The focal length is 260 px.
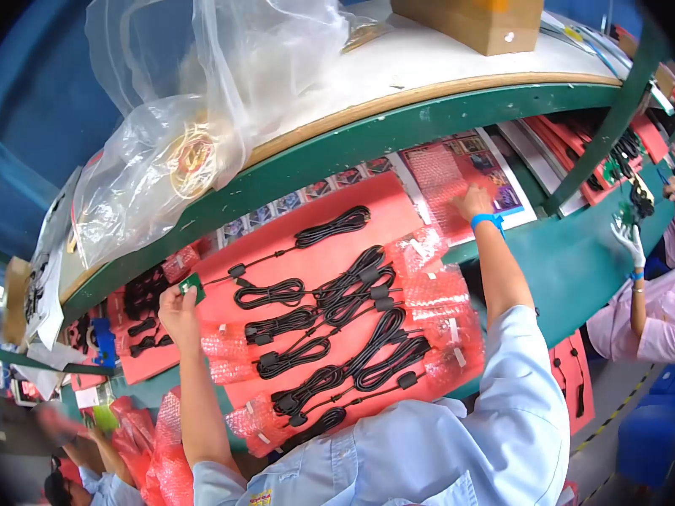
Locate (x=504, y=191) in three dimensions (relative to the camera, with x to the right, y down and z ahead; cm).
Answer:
(45.2, -17.0, 58.3)

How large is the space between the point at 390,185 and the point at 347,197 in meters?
0.09

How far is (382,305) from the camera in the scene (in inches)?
16.40

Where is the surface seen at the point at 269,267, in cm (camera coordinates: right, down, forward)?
(-13.0, 2.8, 48.6)

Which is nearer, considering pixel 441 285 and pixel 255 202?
pixel 255 202

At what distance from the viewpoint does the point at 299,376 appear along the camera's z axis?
1.422 feet

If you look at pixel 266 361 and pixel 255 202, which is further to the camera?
pixel 266 361

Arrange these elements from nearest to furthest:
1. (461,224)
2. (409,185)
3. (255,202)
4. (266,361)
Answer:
(255,202) → (266,361) → (461,224) → (409,185)

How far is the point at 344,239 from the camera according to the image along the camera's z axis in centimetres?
47.1

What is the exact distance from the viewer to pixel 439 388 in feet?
1.21

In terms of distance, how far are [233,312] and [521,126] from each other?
100.0cm

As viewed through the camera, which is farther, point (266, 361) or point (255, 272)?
point (255, 272)

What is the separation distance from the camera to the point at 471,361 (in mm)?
384

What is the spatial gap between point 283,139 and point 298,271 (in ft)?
1.03

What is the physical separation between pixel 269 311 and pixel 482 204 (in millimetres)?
471

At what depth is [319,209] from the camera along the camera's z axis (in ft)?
1.61

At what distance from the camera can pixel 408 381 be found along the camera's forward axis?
0.38 meters

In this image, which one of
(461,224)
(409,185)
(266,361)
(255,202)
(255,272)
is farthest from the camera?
(409,185)

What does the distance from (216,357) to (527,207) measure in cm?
82.6

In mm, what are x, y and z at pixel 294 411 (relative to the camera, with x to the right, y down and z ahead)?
(-76, 283, 397)

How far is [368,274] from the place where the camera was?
412 millimetres

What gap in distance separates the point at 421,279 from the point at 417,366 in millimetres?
150

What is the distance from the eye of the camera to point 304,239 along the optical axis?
0.48 meters
